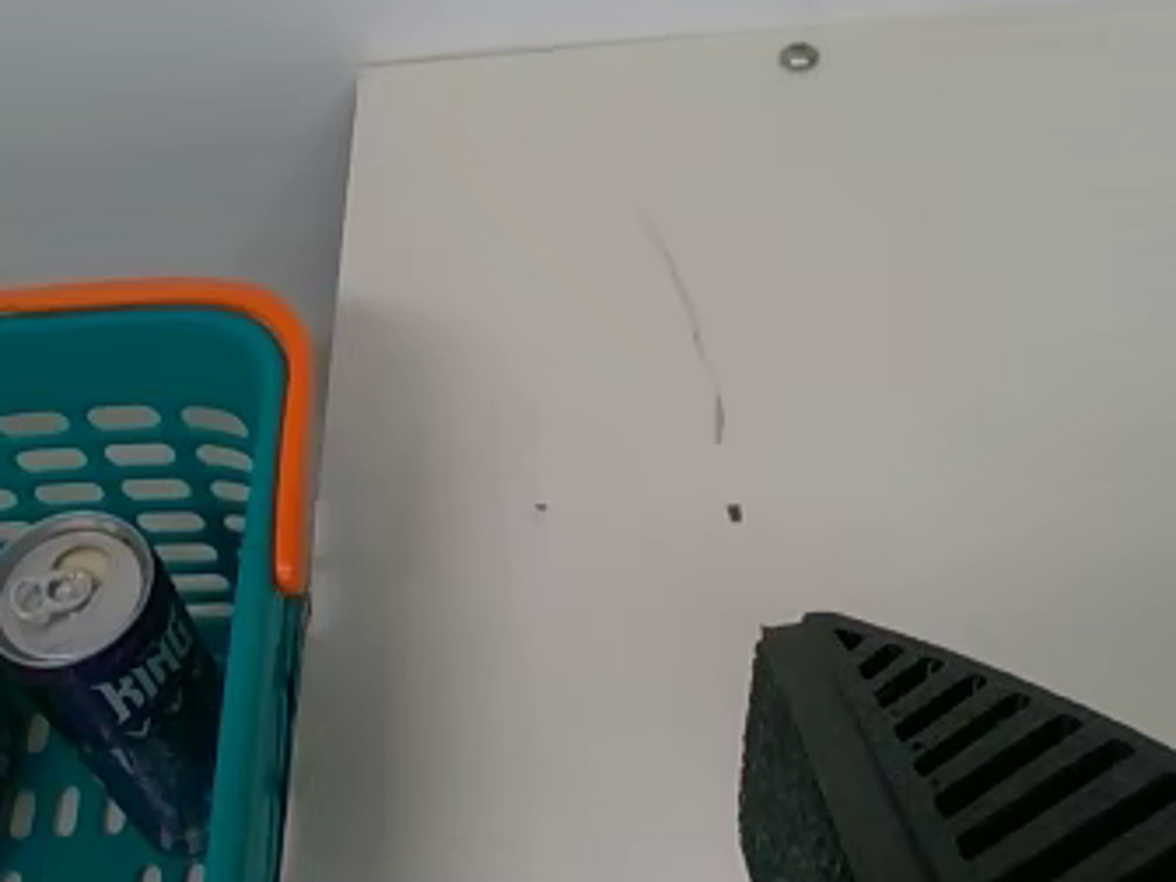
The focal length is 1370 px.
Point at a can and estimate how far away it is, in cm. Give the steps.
Pixel: (85, 624)
Edges: (63, 731), (194, 627)
Apparent span = √((194 - 63)² + (731 - 627)²) = 167 px
Real span ≈ 5.1 cm
Distance = focal length · real span / apparent span = 1370 · 5.1 / 167 = 41.8 cm
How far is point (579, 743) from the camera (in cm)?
37.5
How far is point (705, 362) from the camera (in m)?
0.44
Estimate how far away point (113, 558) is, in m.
0.42
